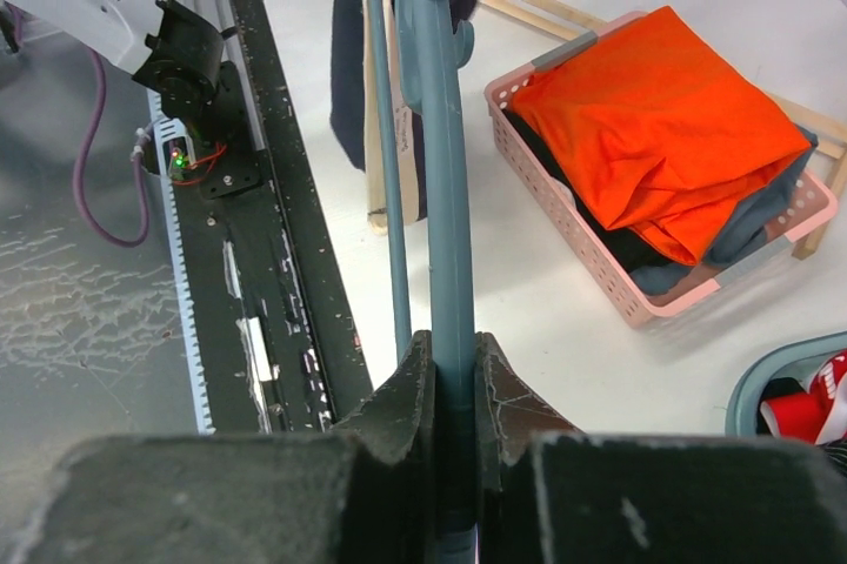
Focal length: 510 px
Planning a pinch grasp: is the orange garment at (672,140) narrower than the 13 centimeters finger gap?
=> nope
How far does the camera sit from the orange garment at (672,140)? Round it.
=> ~46 centimeters
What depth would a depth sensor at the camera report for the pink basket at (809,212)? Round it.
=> ~47 centimeters
